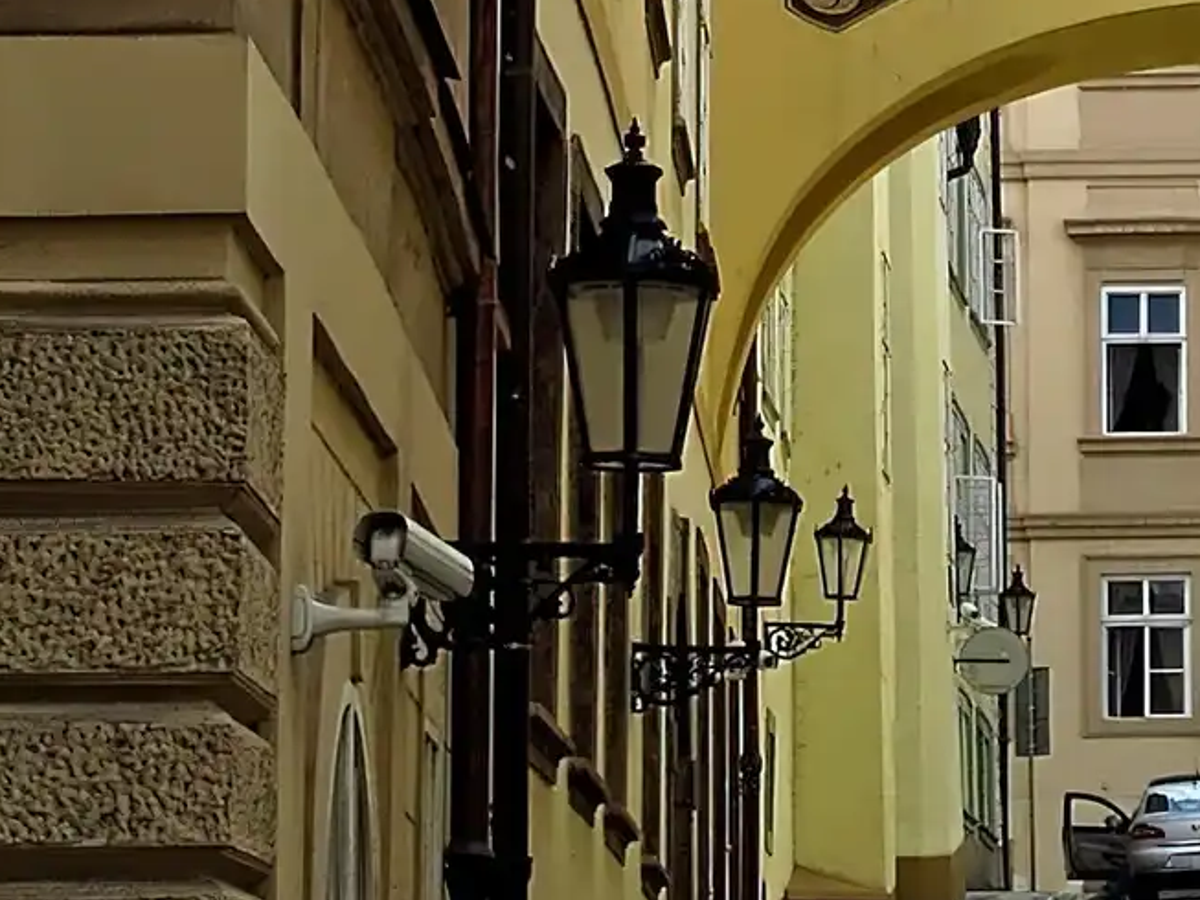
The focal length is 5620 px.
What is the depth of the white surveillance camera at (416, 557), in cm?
1182.0
